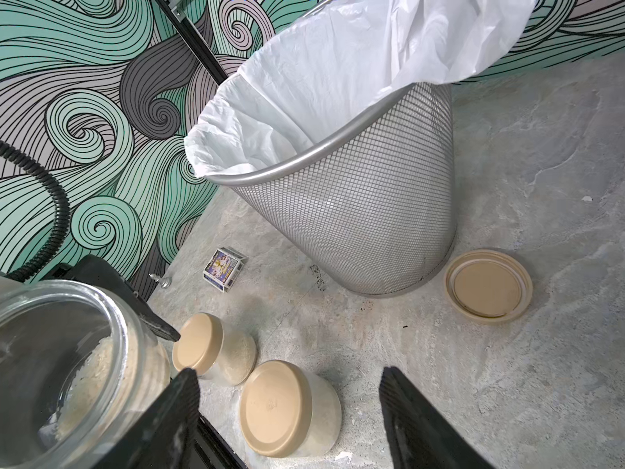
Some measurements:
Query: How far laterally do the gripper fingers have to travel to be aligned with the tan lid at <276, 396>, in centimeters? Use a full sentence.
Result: The lateral move that lines the hand up with the tan lid at <276, 396> is 1.0cm to the left.
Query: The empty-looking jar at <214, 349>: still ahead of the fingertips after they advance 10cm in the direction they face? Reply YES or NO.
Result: YES.
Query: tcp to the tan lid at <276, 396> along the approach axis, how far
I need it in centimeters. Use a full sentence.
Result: To be level with the tan lid at <276, 396>, the gripper must still advance 11.2cm.
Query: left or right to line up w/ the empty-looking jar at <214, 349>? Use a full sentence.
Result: Relative to my fingers, the empty-looking jar at <214, 349> is on my left.
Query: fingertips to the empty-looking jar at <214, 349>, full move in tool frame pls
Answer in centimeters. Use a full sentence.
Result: Using the gripper's own axes, the move from the fingertips to the empty-looking jar at <214, 349> is 10.3cm to the left, 21.8cm down and 20.2cm forward.
